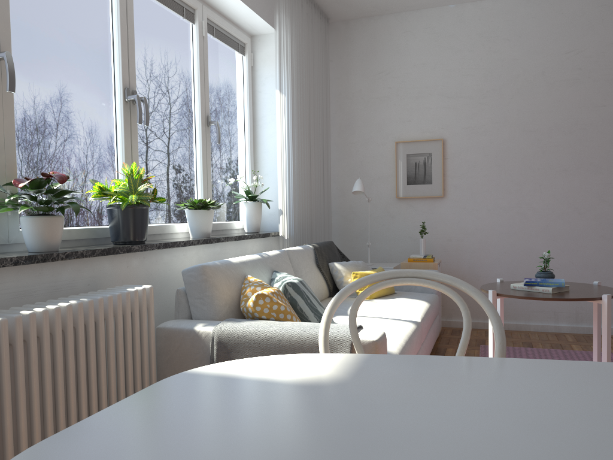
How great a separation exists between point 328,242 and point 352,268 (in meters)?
0.37

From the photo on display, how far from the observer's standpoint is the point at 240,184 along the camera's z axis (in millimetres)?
3992

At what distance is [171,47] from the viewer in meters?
3.13

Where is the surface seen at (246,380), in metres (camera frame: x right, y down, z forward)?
(-0.10, 0.24, 0.91)

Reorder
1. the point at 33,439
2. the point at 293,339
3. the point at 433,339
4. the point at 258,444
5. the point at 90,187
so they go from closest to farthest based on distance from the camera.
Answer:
the point at 258,444 < the point at 33,439 < the point at 293,339 < the point at 90,187 < the point at 433,339

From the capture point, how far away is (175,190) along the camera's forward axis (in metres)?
3.17

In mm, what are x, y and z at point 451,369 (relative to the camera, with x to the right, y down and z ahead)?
(257, 231, 939)

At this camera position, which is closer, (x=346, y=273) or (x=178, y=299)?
(x=178, y=299)

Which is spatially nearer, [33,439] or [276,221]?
[33,439]

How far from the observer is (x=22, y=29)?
2.14 metres

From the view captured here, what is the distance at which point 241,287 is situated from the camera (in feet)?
8.39

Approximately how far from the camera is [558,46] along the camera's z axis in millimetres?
4487

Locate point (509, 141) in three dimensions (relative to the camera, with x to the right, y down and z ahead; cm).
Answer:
(178, -86, 465)

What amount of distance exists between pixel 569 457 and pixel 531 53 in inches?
184

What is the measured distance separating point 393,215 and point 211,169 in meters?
2.06

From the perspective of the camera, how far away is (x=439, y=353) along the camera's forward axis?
3988 mm

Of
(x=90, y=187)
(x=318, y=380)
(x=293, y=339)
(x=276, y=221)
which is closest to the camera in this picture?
(x=318, y=380)

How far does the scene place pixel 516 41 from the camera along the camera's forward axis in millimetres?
4591

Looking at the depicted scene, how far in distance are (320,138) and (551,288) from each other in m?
2.79

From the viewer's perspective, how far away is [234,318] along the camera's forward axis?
8.00ft

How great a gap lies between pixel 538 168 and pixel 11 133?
13.3ft

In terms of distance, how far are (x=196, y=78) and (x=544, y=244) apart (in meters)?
3.20

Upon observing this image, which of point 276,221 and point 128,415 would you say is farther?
point 276,221
